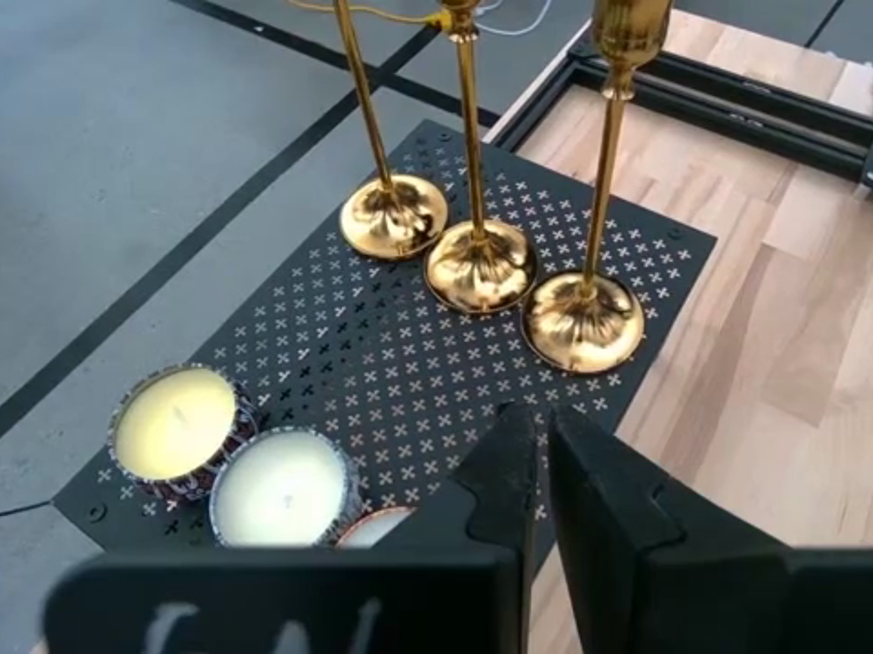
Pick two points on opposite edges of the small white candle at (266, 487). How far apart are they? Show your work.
True size ≈ 6.1 cm
Opposite edges: (215, 487), (355, 487)
Size in the image = 355 - 215 = 140 px
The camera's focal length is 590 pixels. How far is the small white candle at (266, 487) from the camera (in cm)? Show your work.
Depth = focal length × true size / size in the image = 590 × 6.1 / 140 = 25.7 cm
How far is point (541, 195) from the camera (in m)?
0.380
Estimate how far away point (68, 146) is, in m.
1.840
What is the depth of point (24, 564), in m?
1.192
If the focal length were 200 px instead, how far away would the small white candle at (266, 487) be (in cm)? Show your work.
Depth = focal length × true size / size in the image = 200 × 6.1 / 140 = 8.7 cm
